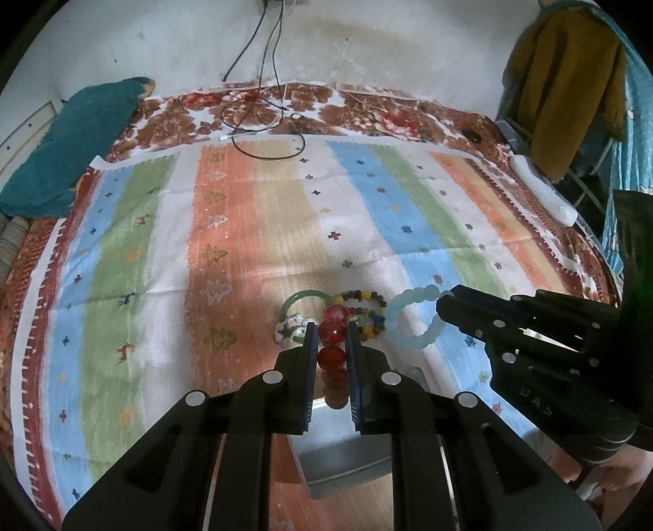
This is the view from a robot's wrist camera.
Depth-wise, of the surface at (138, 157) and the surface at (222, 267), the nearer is the surface at (222, 267).
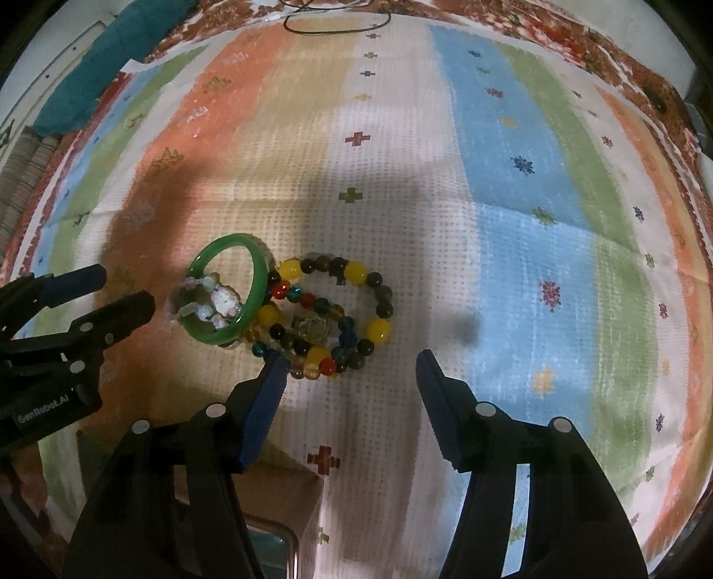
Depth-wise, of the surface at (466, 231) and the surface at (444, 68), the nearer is the surface at (466, 231).
